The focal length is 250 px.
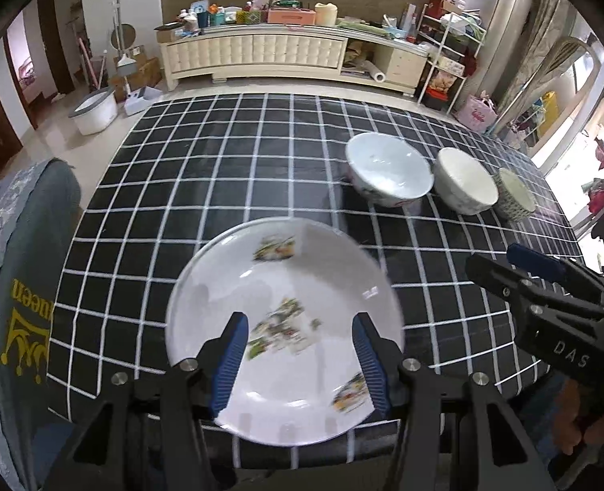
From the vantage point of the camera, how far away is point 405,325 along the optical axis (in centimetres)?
22.8

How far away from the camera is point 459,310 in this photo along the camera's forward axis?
0.241 m

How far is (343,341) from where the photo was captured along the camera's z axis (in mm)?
193

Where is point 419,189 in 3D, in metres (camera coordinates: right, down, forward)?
(0.141, -0.068, 0.267)

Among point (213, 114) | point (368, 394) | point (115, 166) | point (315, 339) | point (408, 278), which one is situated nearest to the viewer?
point (368, 394)

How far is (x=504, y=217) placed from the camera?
1.088ft

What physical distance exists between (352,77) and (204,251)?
1660mm

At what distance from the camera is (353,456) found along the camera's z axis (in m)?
0.156

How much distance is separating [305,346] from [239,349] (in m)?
0.103

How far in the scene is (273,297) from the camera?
0.671 feet

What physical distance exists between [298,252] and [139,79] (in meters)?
1.742

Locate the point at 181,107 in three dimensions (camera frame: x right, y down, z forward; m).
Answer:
(-0.236, -0.273, 0.384)

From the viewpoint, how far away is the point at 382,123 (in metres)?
0.412

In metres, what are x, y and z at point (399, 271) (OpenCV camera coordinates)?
(0.109, 0.029, 0.259)

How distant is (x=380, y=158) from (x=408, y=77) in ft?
5.291

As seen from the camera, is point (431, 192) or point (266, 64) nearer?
point (431, 192)

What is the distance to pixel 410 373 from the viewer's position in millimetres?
68

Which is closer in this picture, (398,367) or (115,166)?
(398,367)

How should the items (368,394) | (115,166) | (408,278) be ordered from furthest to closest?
1. (115,166)
2. (408,278)
3. (368,394)

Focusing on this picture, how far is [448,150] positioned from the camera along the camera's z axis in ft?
1.011

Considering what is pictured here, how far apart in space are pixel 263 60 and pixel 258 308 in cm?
156.7

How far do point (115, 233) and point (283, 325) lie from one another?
236 millimetres

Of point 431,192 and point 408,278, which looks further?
point 431,192
